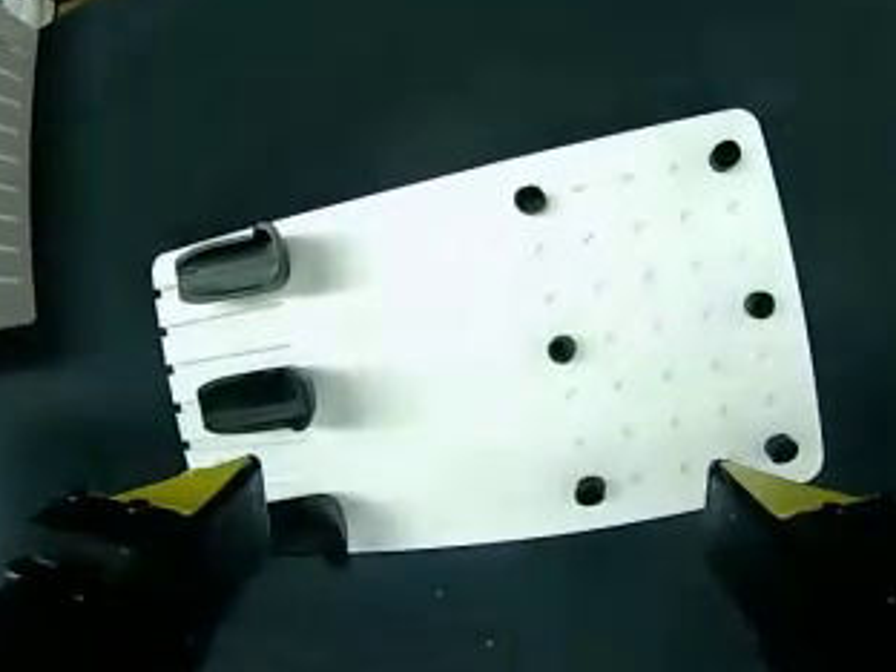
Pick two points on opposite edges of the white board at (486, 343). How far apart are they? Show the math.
Physical size ≈ 15.7 cm
Edges: (448, 176), (530, 535)
Size in the image = √((530 − 448)² + (535 − 176)²) = 368 px
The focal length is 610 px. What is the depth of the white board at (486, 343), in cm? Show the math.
Distance = focal length × physical size / size in the image = 610 × 15.7 / 368 = 26.0 cm
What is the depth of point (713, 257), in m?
0.229
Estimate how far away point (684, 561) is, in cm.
22.9
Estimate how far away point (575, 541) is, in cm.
23.9
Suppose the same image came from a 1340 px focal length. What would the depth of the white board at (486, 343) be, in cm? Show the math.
Distance = focal length × physical size / size in the image = 1340 × 15.7 / 368 = 57.2 cm
